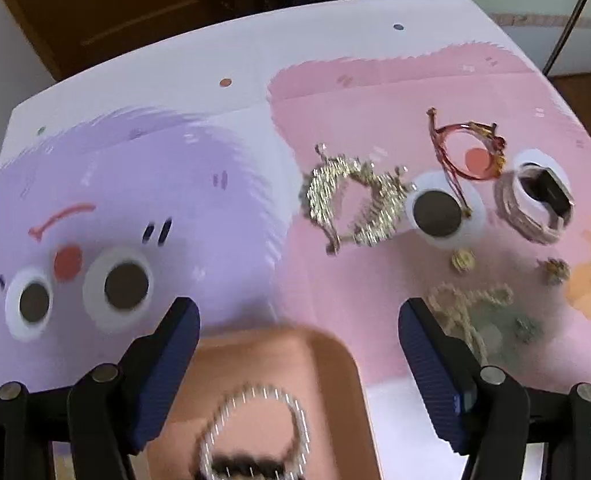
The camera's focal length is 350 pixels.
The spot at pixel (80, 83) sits 34.6 centimetres from the camera.
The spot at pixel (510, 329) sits 22.2 centimetres from the camera.
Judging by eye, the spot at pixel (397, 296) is 23.8 centimetres from the camera.
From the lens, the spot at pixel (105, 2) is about 98.8 centimetres away.
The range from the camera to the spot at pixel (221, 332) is 23.5 centimetres.
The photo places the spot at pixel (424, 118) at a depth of 29.5 centimetres.
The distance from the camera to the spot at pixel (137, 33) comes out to 118.6 centimetres.
